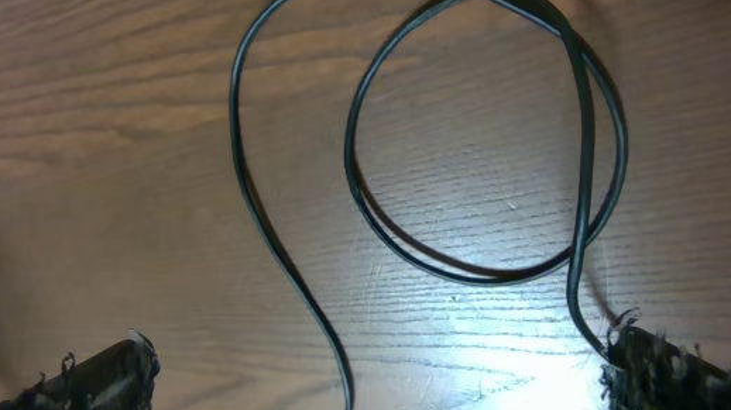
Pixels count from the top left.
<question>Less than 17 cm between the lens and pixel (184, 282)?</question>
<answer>no</answer>
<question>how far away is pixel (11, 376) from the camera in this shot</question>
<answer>Depth: 43.2 cm.</answer>
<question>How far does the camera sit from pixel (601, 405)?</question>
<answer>Estimated at 24.4 cm.</answer>
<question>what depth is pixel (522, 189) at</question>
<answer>Looks like 22.7 cm.</answer>
